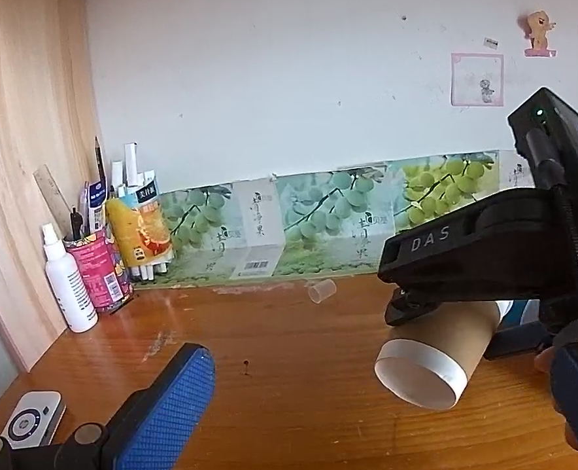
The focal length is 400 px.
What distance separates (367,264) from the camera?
0.475 m

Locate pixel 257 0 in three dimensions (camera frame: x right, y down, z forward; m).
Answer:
(-0.056, -0.300, 0.461)

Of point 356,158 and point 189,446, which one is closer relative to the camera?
point 189,446

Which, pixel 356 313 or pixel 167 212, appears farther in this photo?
pixel 167 212

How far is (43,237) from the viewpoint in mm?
441

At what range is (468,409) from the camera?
24.2cm

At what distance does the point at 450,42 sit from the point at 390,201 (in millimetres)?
227

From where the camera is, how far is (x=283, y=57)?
484mm

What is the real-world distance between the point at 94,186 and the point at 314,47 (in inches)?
12.29

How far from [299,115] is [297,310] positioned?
0.251 meters

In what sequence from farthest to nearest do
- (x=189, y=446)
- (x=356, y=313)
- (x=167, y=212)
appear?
(x=167, y=212), (x=356, y=313), (x=189, y=446)

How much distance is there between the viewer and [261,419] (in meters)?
0.282

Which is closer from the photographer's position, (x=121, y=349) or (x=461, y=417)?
(x=461, y=417)

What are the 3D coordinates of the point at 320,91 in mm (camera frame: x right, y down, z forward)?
(35, -182, 492)

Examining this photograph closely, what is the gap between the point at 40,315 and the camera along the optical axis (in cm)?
42.1

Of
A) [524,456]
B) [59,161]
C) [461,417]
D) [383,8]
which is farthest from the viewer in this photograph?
[59,161]

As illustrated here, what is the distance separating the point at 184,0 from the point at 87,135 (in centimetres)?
23.5

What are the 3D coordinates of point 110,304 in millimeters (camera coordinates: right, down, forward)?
(-238, 89, 487)

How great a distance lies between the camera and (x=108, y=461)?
68mm

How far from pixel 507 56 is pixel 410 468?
0.479 m

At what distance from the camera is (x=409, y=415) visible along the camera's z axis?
25.2 cm

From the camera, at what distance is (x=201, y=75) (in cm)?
51.1

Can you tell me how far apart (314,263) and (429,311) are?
0.308 meters
